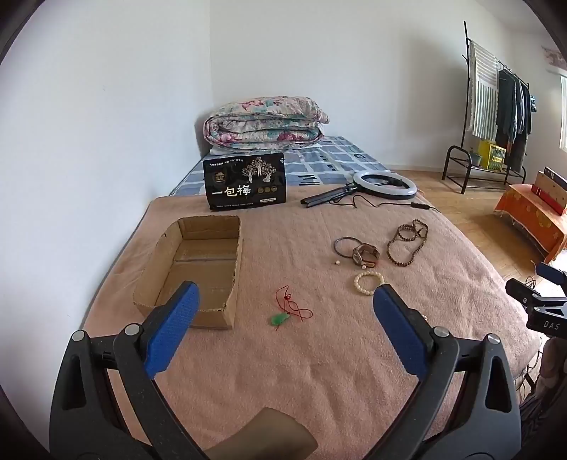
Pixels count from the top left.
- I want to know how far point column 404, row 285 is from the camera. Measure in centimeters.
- Approx. 37.2 cm.
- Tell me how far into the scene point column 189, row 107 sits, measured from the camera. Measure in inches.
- Approx. 39.7 in.
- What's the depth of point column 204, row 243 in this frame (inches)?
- Approx. 19.6 in.
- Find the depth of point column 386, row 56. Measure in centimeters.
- Approx. 130.9 cm.
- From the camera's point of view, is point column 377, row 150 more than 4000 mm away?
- No.
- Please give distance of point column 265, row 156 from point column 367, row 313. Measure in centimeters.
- Approx. 48.1 cm.
